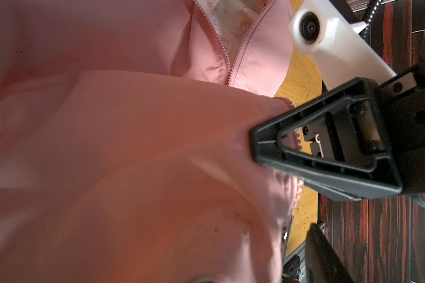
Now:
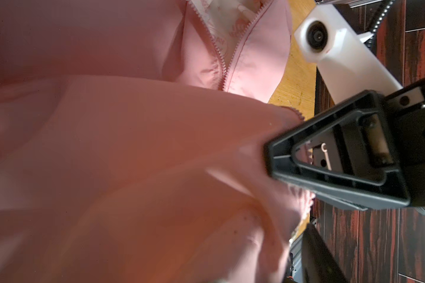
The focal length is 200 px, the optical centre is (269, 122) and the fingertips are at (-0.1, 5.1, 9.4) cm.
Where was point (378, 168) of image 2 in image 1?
[368, 155]
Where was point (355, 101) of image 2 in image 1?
[345, 88]
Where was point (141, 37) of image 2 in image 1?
[151, 36]
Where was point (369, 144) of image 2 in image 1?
[360, 132]
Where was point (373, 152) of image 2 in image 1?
[364, 139]
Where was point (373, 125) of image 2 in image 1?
[364, 112]
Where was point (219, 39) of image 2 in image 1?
[224, 39]
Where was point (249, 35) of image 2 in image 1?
[252, 33]
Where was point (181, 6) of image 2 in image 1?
[188, 8]
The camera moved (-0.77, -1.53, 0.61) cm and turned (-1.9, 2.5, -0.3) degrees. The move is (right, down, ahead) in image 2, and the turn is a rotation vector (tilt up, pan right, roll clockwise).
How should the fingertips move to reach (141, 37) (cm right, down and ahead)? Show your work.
Match in image 1: (151, 36)
Lens distortion: small
With the camera's turn undone = (151, 36) rotated by (1.9, -2.5, 0.3) degrees = (137, 25)
Disparity in y = 25 - 37 = -12 px
Pixels from centre = 25 - 122 = -97 px
Depth = (focal length × move down - pixels from centre × move ahead) / disparity = (200 × (-1.53) - (-97) × 0.61) / (-12) = (-306 - (-59.17)) / (-12) = -246.83 / (-12) = 20.6 cm
Right of the camera ≈ -13.3 cm
Down from the camera ≈ -8.2 cm
From the fingertips = (right, down, depth) - fingertips = (-13.3, -8.2, 20.6) - (-0.1, 5.1, 9.4) = (-13.2, -13.3, 11.2) cm
Would closing now pinch that exact spot? no
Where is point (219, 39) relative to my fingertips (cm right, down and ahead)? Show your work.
Match in image 1: (224, 39)
Lens distortion: small
With the camera's turn undone = (224, 39) rotated by (1.9, -2.5, 0.3) degrees = (214, 30)
Disparity in y = 30 - 39 = -9 px, too small to triangulate
Estimated depth ≈ 27.7 cm
Right of the camera ≈ -6.9 cm
Down from the camera ≈ -10.7 cm
From the fingertips = (right, down, depth) - fingertips = (-6.9, -10.7, 27.7) - (-0.1, 5.1, 9.4) = (-6.8, -15.8, 18.3) cm
Would closing now pinch that exact spot? no
